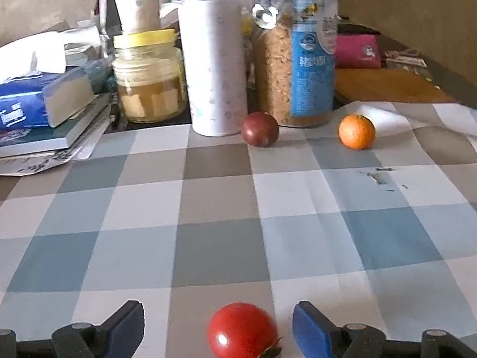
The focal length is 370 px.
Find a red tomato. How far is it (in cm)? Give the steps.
Location: (241, 334)
Edges: (210, 345), (276, 326)
Size in the image = sqrt((276 - 210)^2 + (345 - 326)^2) = 69 px
Physical size ≈ 3.4 cm
Depth = focal length * physical size / size in the image = 370 * 3.4 / 69 = 18.2 cm
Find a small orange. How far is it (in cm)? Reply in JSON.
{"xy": [355, 130], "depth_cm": 34.2}
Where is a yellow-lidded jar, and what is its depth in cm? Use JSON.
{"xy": [147, 76], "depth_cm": 40.4}
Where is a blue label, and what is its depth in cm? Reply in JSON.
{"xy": [296, 49], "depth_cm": 33.8}
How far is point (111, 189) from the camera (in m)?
0.332
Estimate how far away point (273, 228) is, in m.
0.271
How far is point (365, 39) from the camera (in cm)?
54.2
